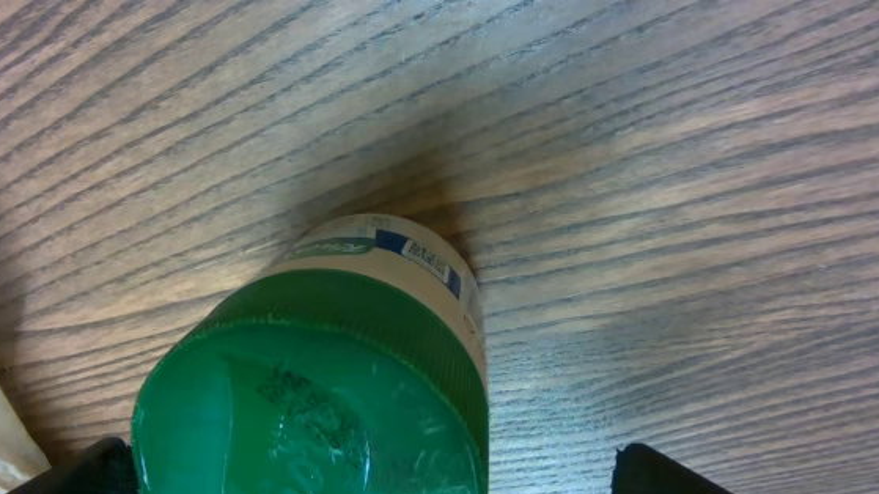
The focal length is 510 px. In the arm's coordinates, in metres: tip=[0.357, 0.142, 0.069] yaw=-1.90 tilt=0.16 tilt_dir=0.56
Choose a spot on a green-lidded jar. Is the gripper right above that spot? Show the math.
Green-lidded jar: at (313, 409)
Spot straight below the gripper: (386, 468)
Gap right in the picture ≈ -0.012 m
Gap up in the picture ≈ 0.016 m
Picture right, in the arm's axes = (cos(yaw), sin(yaw)) = (cos(-1.90), sin(-1.90)) = (-0.323, -0.946)
Picture up, in the arm's axes = (-sin(yaw), cos(yaw)) = (0.946, -0.323)
Move = gap right * picture right + gap up * picture up = -0.012 * (-0.323, -0.946) + 0.016 * (0.946, -0.323) = (0.019, 0.006) m
New position = tip + move = (0.357, 0.142) + (0.019, 0.006) = (0.376, 0.148) m
Distance to move = sqrt(0.019^2 + 0.006^2) = 0.01992 m
Lined up (within 0.02 m)? 0.01992 < 0.02, so yes
